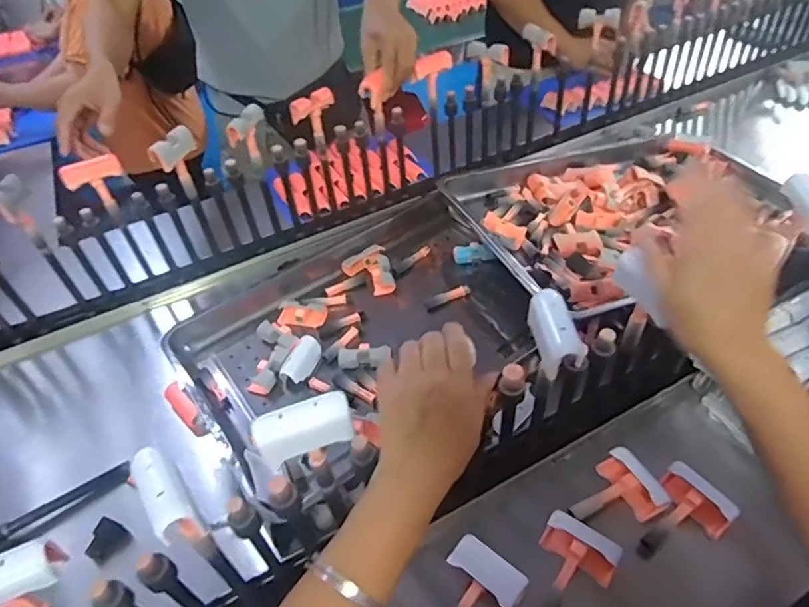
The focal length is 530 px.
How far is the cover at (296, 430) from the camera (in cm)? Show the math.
Opposite edges: (255, 447), (350, 408)
Real size ≈ 8.2 cm
Apparent size = √((350 − 255)² + (447 − 408)²) = 103 px
Depth = focal length × real size / apparent size = 530 × 8.2 / 103 = 42.2 cm
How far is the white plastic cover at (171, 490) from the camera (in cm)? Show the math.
Opposite edges: (131, 459), (171, 541)
Real size ≈ 6.7 cm
Apparent size = √((171 − 131)² + (541 − 459)²) = 91 px
Depth = focal length × real size / apparent size = 530 × 6.7 / 91 = 39.0 cm
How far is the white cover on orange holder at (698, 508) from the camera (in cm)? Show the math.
Opposite edges: (706, 479), (642, 558)
Real size ≈ 10.8 cm
Apparent size = √((706 − 642)² + (558 − 479)²) = 102 px
Depth = focal length × real size / apparent size = 530 × 10.8 / 102 = 56.1 cm
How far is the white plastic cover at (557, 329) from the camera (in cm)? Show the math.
Opposite edges: (540, 289), (579, 367)
Real size ≈ 7.6 cm
Apparent size = √((579 − 540)² + (367 − 289)²) = 87 px
Depth = focal length × real size / apparent size = 530 × 7.6 / 87 = 46.3 cm
